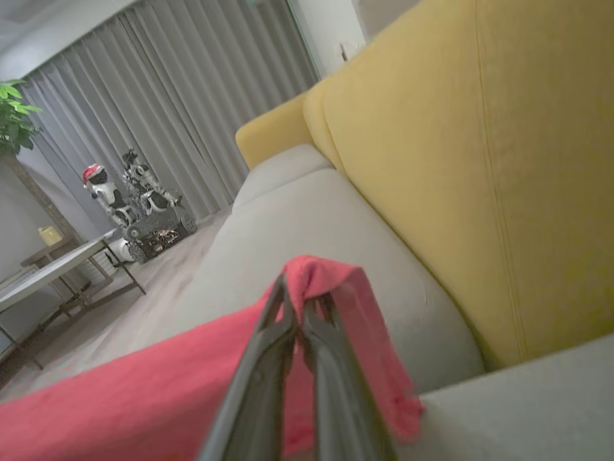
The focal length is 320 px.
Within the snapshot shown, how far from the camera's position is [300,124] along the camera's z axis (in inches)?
99.03

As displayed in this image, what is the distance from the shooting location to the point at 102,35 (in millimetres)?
3047

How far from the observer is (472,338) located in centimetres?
42.8

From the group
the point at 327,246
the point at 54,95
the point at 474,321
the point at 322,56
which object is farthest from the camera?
the point at 54,95

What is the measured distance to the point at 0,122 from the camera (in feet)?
8.102

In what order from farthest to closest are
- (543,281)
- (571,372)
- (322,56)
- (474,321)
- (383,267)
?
(322,56)
(383,267)
(474,321)
(543,281)
(571,372)

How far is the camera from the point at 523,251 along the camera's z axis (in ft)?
1.056

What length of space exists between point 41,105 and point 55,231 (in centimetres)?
155.6

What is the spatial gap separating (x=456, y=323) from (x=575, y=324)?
0.411 ft

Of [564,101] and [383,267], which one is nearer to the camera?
[564,101]

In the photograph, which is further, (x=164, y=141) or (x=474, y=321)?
(x=164, y=141)

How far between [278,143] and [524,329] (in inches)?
95.77

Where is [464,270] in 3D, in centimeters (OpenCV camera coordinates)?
(20.3, 5.2, 40.9)

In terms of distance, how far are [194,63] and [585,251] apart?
3595 millimetres

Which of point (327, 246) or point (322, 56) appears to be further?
point (322, 56)

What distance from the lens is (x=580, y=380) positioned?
22.7cm

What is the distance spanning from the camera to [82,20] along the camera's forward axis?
2.943 m

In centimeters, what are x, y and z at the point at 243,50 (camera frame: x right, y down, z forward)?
(-62.3, -174.4, 317.6)

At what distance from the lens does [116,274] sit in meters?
3.035

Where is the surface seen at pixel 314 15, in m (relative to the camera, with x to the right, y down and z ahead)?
(0.051, -1.437, 2.211)

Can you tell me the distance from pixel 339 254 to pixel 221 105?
3.178 metres

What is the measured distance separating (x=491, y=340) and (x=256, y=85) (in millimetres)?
3368

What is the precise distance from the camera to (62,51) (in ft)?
10.025
